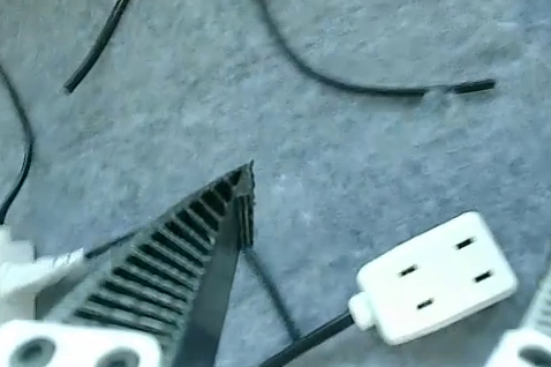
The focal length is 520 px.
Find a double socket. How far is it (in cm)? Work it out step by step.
Location: (438, 275)
Endpoints: (355, 320), (500, 247)
Size in pixels = √((500 − 355)² + (320 − 247)²) = 162 px
Physical size ≈ 5.9 cm
Depth = focal length × physical size ÷ size in pixels = 520 × 5.9 ÷ 162 = 18.9 cm
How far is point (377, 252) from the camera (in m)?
0.220
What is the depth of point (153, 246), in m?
0.100
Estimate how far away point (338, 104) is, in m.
0.247
